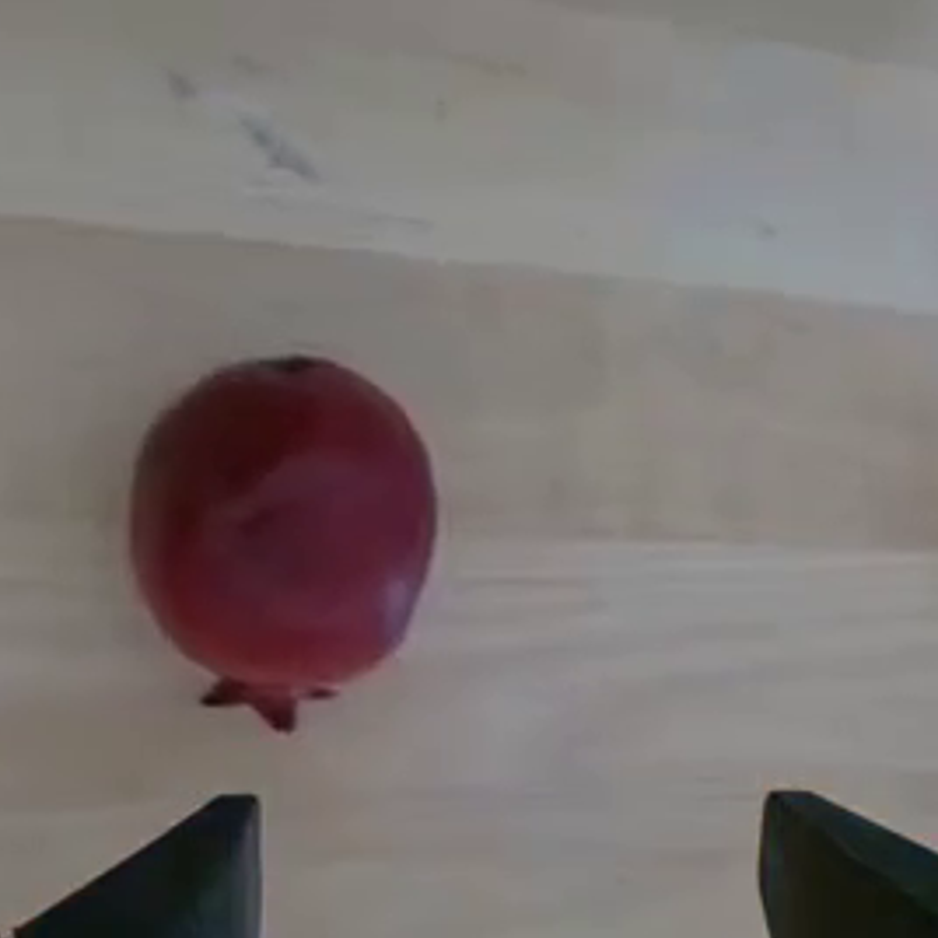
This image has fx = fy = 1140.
(1) width of the dark red round fruit seen at 288,498 (centimeters)?
Solution: Roughly 4.5 cm
(2) i need the depth for the dark red round fruit seen at 288,498
(in centimeters)
Solution: Roughly 15.4 cm
